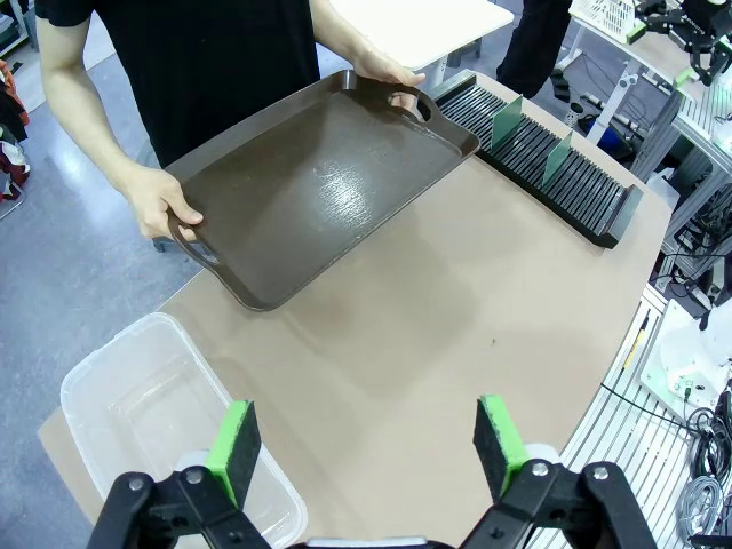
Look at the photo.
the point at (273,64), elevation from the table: 185 millimeters
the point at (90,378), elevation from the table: 91 millimeters
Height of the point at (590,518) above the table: 458 millimeters
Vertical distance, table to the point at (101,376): 79 millimeters
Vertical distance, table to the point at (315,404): 0 millimeters
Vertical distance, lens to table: 559 millimeters
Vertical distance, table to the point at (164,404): 0 millimeters
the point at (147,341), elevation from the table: 78 millimeters
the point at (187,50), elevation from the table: 261 millimeters
